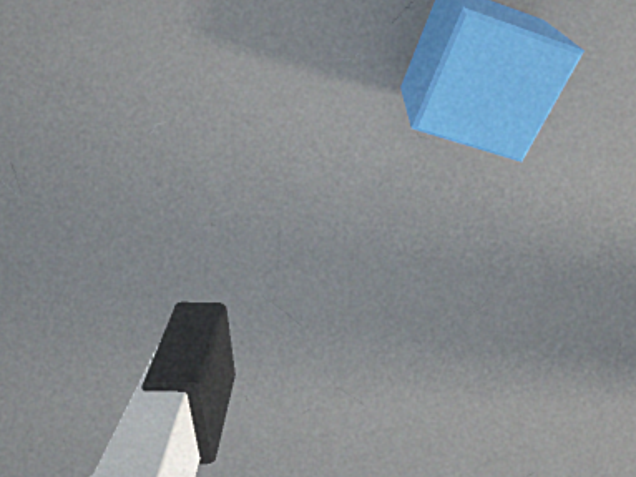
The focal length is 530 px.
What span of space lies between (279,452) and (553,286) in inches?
8.05

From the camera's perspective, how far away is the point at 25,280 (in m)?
0.277

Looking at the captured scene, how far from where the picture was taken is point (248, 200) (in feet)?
0.800

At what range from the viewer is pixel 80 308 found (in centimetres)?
28.8

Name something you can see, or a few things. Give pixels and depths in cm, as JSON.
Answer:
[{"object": "block", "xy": [485, 73], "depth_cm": 16.1}]

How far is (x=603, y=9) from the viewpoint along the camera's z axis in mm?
186

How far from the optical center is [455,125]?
172 mm

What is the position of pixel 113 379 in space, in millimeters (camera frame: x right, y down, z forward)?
(-116, 79, 321)

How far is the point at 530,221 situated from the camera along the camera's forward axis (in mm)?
245

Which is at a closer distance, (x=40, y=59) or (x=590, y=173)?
(x=40, y=59)

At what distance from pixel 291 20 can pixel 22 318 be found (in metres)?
0.213

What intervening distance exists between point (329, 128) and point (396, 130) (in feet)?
0.093

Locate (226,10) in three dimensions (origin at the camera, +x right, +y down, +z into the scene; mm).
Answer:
(-34, -85, 193)

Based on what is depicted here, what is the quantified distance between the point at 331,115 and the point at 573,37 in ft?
0.329

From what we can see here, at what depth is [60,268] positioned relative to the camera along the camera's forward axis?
27.2 centimetres

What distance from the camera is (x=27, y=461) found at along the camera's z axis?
0.370m
